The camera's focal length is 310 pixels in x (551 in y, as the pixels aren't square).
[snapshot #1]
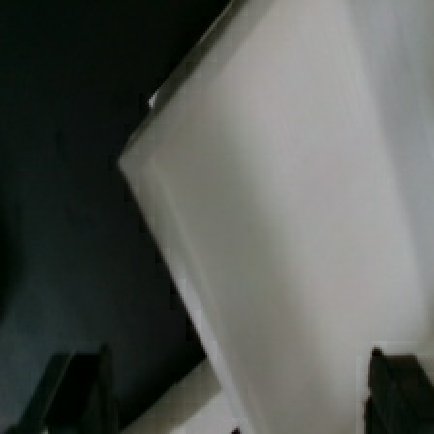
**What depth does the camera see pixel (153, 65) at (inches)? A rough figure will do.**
8 in

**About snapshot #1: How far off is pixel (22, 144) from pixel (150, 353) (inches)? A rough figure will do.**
4 in

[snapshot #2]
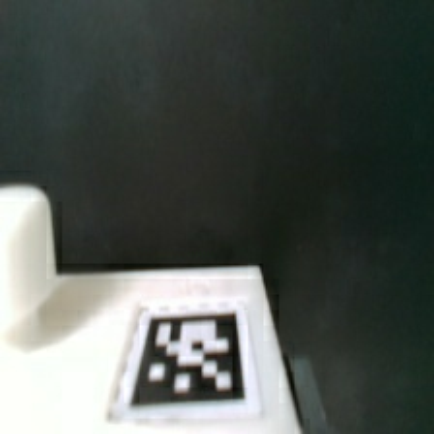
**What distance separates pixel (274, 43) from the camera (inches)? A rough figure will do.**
3 in

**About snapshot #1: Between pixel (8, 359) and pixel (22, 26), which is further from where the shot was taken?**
pixel (8, 359)

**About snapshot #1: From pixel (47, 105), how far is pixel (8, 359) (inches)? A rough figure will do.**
4 in

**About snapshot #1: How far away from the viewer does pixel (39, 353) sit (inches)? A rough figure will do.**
8 in

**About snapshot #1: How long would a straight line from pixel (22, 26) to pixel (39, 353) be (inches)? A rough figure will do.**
5 in

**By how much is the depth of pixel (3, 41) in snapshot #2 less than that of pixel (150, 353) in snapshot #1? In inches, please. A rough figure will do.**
5 in

